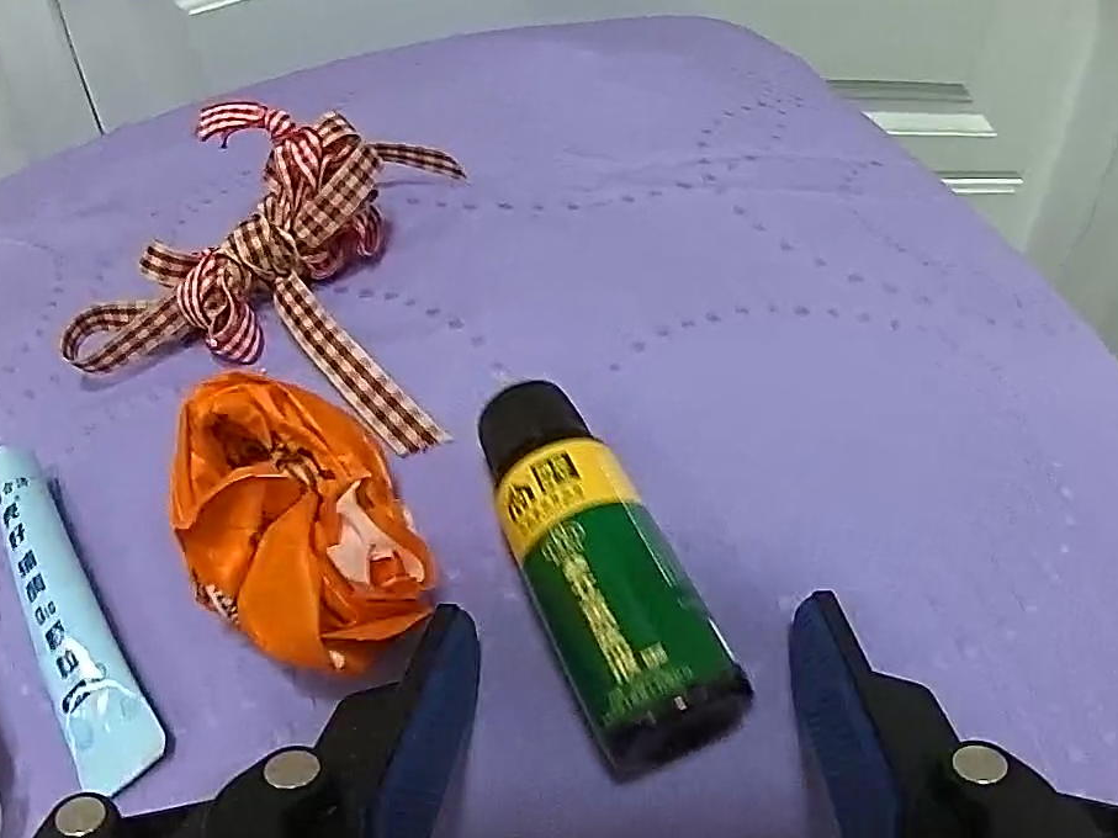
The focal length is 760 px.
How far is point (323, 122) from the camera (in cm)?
17.3
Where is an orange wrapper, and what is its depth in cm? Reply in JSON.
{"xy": [297, 537], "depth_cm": 10.8}
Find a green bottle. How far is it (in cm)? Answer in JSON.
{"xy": [639, 648], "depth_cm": 10.4}
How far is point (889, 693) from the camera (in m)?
0.088
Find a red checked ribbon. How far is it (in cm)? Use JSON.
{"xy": [317, 219], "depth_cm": 17.4}
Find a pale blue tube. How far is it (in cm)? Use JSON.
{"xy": [112, 732], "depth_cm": 10.6}
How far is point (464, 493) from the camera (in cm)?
14.5
